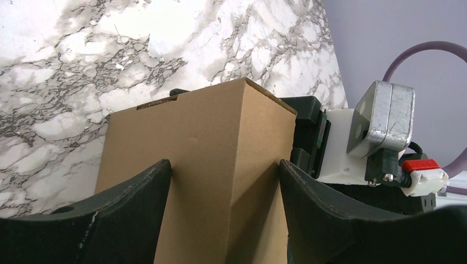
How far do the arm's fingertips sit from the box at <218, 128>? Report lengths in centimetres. roughly 2.9 centimetres
